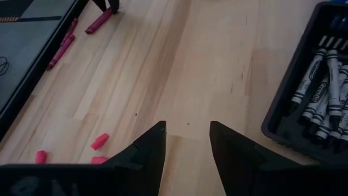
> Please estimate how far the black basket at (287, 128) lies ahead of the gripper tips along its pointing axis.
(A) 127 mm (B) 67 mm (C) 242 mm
B
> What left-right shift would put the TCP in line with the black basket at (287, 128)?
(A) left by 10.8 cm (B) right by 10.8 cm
B
